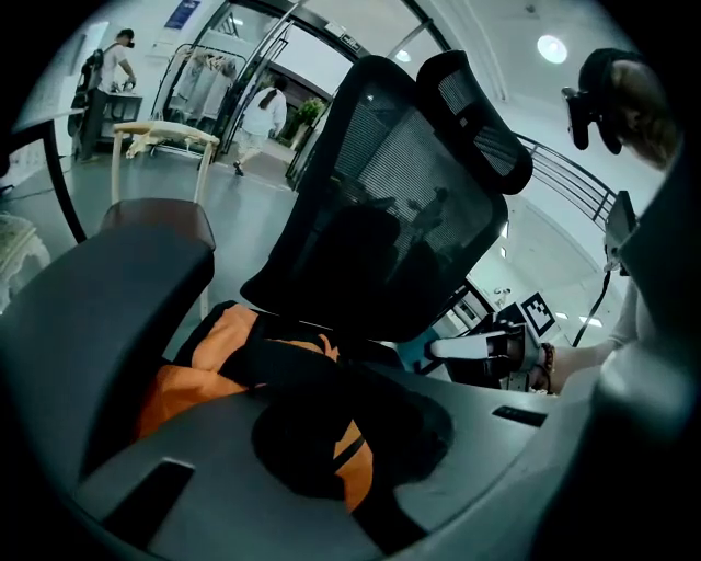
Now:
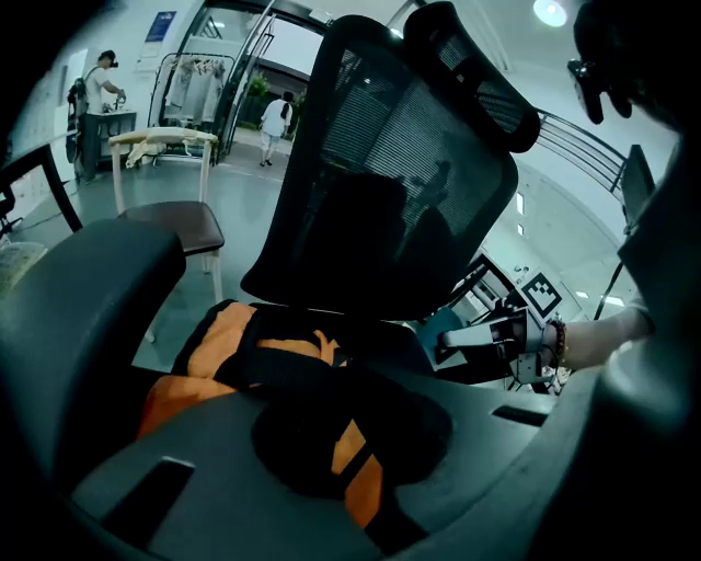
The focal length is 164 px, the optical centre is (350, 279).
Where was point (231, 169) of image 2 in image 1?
[227, 170]
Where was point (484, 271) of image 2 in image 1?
[465, 291]
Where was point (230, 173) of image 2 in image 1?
[226, 174]
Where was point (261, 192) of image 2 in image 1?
[253, 196]
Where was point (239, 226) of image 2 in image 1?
[228, 229]
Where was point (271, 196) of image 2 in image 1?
[262, 202]
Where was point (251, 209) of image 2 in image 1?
[242, 213]
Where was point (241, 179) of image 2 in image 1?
[235, 181]
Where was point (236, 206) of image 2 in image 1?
[227, 209]
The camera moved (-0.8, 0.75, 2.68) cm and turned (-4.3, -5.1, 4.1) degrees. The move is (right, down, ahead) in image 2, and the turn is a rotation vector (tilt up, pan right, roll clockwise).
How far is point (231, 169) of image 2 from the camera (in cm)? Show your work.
Match in image 1: (227, 170)
Lens distortion: too large to triangulate
Estimated depth: about 191.3 cm
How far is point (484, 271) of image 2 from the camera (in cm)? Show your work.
Match in image 1: (465, 291)
Lens distortion: too large to triangulate
Estimated depth: about 119.1 cm
